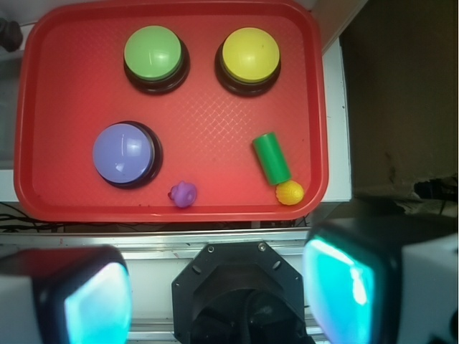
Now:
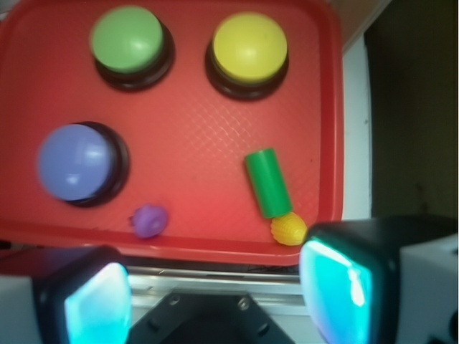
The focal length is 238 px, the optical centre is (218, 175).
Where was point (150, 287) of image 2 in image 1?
[190, 243]
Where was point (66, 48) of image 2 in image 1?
[96, 60]
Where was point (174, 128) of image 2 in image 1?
[195, 122]
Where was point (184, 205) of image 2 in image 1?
[208, 181]
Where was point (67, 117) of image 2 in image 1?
[106, 119]
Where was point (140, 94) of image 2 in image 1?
[165, 97]
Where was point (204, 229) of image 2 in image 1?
[225, 198]
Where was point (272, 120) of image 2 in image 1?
[271, 111]
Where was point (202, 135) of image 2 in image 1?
[217, 126]
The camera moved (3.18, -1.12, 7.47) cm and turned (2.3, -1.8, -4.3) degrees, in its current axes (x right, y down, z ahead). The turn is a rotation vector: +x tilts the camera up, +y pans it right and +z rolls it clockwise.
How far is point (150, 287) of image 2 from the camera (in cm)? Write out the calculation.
Match in image 1: (190, 243)
Lens distortion: small
Without the rotation = (190, 243) rotated by (-2.3, 1.8, 4.3) degrees = (192, 251)
Disparity in x = 192 - 150 = 42 px
Pixels from centre = 192 - 218 = -26 px
Depth = (focal length × move right - pixels from centre × move ahead) / disparity = (238 × 3.18 - (-26) × 7.47) / 42 = (756.84 - (-194.22)) / 42 = 951.06 / 42 = 22.6 cm
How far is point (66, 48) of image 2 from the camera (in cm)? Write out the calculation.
Match in image 1: (96, 60)
Lens distortion: too large to triangulate
Depth by eye ≈ 27.6 cm
